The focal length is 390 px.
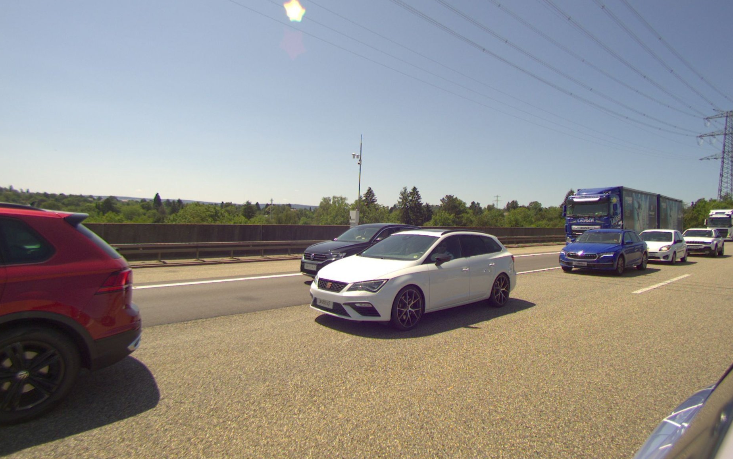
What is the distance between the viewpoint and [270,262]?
15.2m

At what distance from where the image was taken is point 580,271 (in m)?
13.5

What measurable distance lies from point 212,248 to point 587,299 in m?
12.4

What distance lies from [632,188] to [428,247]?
78.4 feet

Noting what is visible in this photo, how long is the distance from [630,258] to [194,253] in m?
15.7

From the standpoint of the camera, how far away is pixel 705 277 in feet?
40.1

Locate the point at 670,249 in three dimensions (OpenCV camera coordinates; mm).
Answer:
(12699, 806, 16713)

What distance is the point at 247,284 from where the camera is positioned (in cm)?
967

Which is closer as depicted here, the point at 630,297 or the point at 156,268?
the point at 630,297

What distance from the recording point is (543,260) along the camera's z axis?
17.5 metres

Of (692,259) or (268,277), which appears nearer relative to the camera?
(268,277)

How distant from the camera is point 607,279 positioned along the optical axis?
1135 cm

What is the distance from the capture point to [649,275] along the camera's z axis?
41.0 ft

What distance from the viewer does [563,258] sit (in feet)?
44.9

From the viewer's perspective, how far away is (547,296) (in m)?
8.56

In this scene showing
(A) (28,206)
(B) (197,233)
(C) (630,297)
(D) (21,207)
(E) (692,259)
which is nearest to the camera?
(D) (21,207)

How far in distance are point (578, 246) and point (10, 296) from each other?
46.5 ft

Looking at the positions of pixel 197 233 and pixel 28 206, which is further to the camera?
pixel 197 233

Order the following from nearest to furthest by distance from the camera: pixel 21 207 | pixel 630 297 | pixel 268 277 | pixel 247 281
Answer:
1. pixel 21 207
2. pixel 630 297
3. pixel 247 281
4. pixel 268 277

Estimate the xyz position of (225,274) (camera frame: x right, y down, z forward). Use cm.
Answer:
(-416, 127, 1149)

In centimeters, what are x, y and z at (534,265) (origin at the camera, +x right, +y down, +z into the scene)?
(633, 131, 1505)

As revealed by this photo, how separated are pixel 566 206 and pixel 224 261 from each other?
20.4 m

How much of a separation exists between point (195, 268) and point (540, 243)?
27889 millimetres
